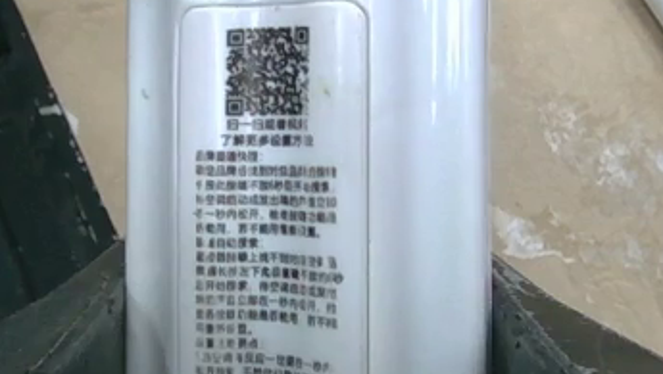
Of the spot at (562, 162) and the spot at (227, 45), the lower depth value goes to the spot at (227, 45).
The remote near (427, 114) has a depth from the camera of 102 mm.
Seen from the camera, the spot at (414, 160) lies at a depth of 103 mm.
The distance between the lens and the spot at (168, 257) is 112 mm.
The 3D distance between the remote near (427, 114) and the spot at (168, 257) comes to 39 mm.
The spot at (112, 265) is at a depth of 119 mm.
